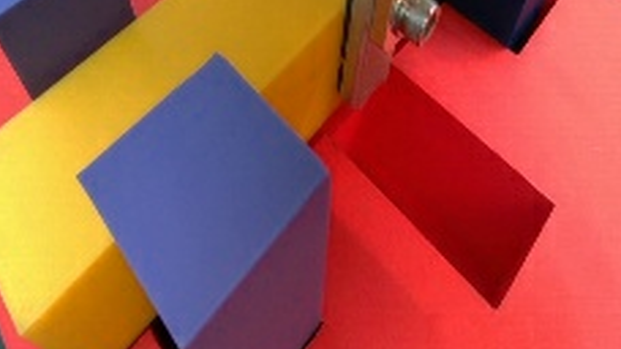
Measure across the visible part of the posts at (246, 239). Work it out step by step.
Real size ≈ 3.0 cm
Opposite edges: (148, 289), (328, 199)
Size in the image = √((328 - 148)² + (289 - 199)²) = 201 px
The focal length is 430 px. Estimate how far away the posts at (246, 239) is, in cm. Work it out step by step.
Depth = focal length × real size / size in the image = 430 × 3.0 / 201 = 6.4 cm
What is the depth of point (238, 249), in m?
0.062
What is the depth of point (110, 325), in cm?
9.5
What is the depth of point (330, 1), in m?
0.115
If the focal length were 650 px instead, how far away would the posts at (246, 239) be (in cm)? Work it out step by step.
Depth = focal length × real size / size in the image = 650 × 3.0 / 201 = 9.7 cm
